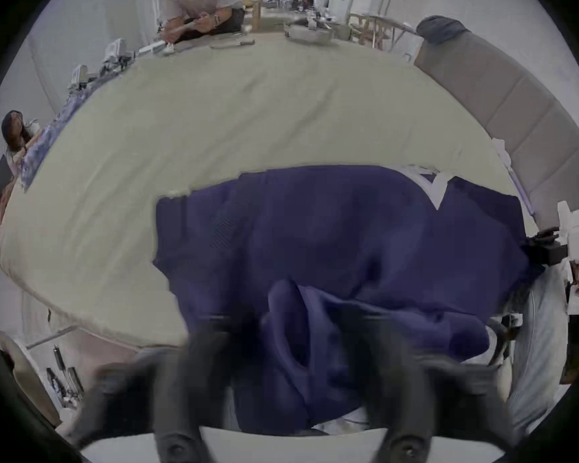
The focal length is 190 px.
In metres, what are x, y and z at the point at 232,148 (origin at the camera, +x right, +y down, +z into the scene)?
(-0.068, -0.097, 0.203)

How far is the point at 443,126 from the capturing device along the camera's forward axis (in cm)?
30.3

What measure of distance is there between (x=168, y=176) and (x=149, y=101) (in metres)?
0.23

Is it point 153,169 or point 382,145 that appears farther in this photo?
point 382,145

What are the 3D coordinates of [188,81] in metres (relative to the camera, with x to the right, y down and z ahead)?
(-0.214, -0.309, 0.274)

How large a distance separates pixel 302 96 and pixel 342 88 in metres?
0.10

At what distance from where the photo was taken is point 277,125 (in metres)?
0.22

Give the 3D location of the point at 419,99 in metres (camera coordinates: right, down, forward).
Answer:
(0.345, -0.351, 0.343)

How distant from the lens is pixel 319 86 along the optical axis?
0.28 m

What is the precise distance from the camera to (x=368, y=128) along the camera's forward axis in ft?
0.79

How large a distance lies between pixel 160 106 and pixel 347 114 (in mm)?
320

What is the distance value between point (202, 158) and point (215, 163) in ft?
0.07

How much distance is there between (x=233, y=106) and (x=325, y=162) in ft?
0.55

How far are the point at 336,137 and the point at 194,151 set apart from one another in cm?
18.1

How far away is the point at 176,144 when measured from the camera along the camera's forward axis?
19.8cm

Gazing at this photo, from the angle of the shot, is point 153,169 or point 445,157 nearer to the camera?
point 153,169

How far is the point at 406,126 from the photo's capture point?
0.26 metres

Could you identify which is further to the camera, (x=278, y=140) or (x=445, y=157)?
(x=445, y=157)

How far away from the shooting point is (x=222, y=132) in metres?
0.21

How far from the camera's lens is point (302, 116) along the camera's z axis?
9.22 inches

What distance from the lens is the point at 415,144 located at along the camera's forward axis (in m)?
0.24
